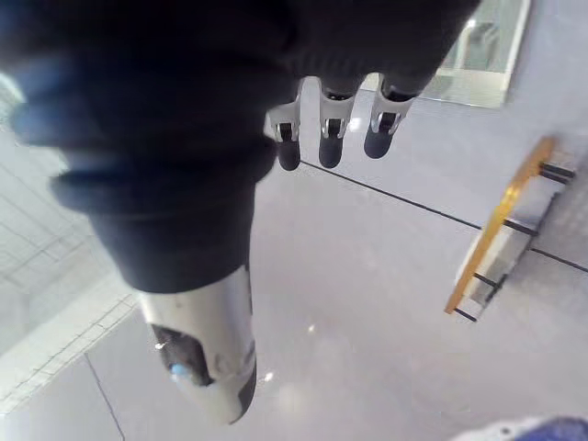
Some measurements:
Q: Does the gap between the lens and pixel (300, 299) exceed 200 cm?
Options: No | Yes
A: No
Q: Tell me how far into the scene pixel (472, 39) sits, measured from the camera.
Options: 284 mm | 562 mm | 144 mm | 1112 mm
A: 284 mm
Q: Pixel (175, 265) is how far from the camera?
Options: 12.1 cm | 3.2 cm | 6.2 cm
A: 6.2 cm
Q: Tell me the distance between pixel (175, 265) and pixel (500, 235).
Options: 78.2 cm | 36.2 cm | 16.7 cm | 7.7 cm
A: 36.2 cm
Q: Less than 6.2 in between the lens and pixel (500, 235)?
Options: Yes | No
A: No
